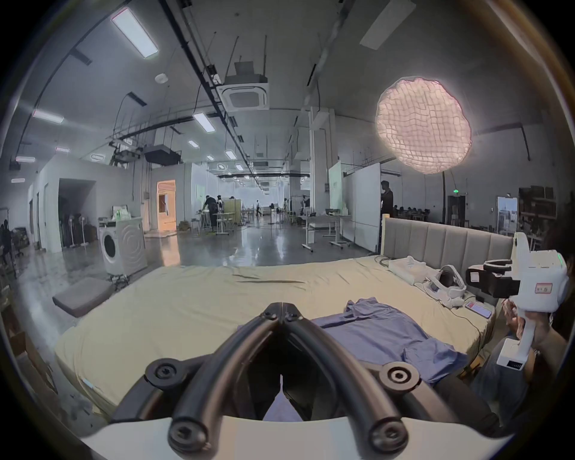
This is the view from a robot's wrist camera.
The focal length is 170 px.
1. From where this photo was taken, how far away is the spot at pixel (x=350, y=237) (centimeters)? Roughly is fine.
420 cm.
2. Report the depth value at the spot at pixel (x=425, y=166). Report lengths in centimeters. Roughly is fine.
109 cm.
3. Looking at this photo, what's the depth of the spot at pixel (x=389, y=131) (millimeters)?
1132 mm.
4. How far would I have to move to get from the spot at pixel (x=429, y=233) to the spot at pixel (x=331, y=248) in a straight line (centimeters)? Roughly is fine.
284 cm.
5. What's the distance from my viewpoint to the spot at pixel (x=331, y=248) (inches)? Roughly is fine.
146 in.
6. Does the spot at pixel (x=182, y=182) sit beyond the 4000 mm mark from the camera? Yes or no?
Yes.
